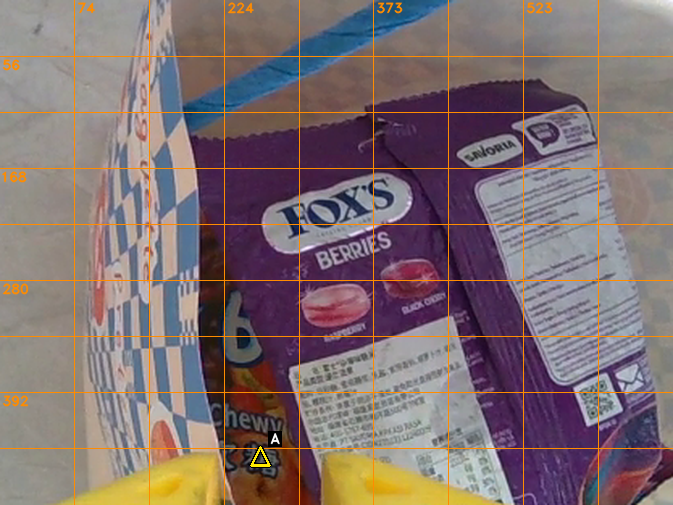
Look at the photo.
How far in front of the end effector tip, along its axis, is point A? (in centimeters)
about 10.5 cm

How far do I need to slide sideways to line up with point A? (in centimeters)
0.3 cm left

